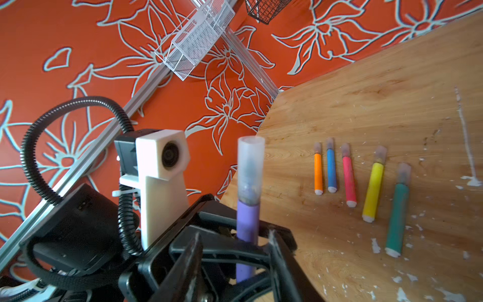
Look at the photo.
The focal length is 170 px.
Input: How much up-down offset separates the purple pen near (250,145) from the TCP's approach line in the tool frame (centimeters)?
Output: 4.6 up
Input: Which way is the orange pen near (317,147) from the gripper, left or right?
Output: right
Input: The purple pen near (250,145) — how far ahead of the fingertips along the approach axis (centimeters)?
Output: 2.1
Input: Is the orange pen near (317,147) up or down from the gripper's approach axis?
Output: down
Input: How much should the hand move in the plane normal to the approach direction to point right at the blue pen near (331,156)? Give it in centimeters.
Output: 21.8 to the right, then 10.3 down
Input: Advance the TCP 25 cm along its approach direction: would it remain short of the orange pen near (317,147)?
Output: yes
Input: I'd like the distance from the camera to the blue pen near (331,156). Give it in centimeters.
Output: 37.9
